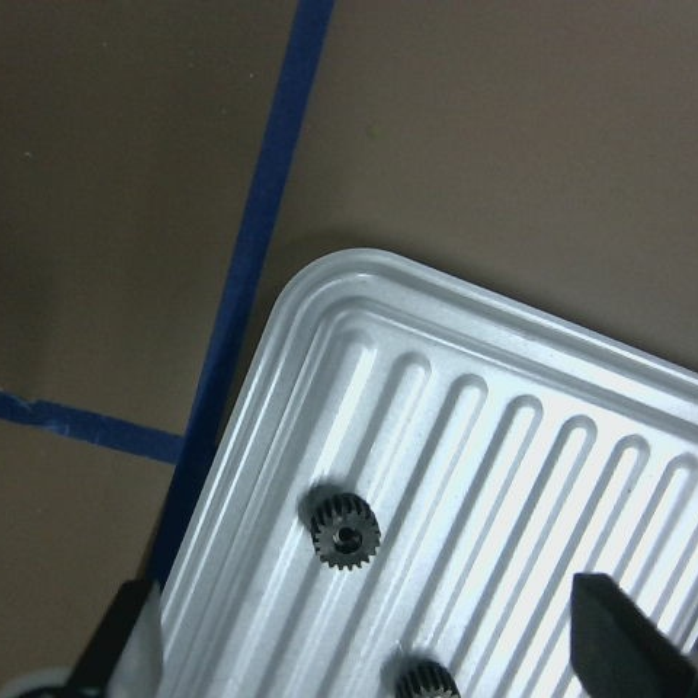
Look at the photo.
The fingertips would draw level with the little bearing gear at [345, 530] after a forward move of 54 mm.
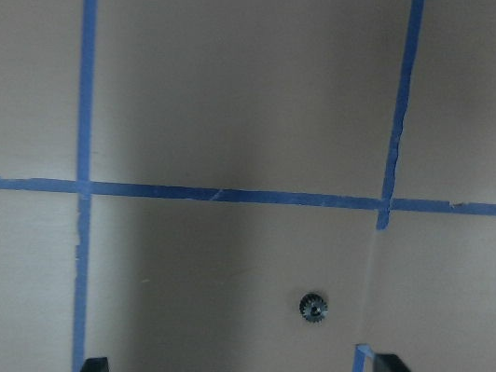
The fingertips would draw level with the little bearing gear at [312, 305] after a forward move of 199 mm.
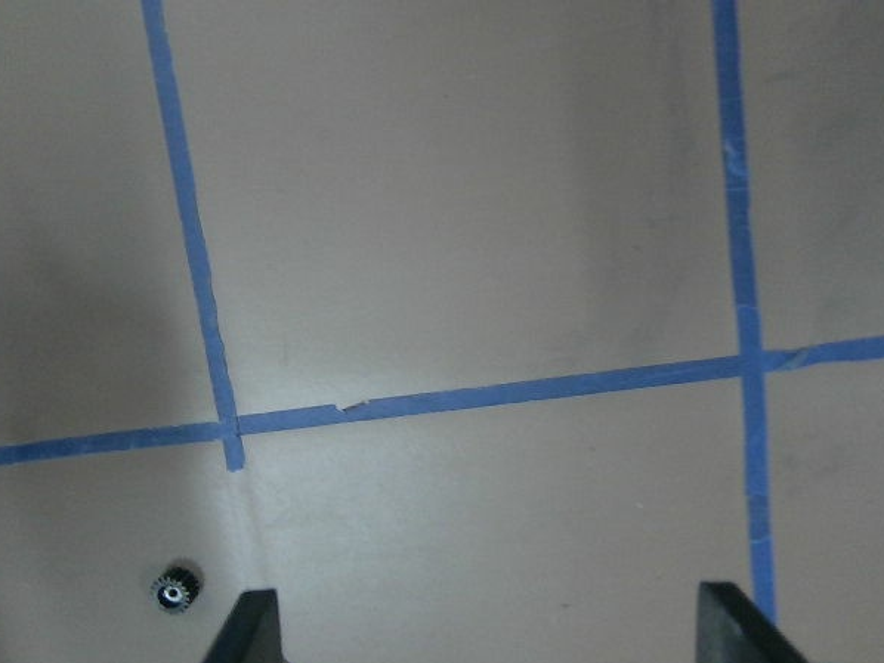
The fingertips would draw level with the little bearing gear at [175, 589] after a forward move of 188 mm.
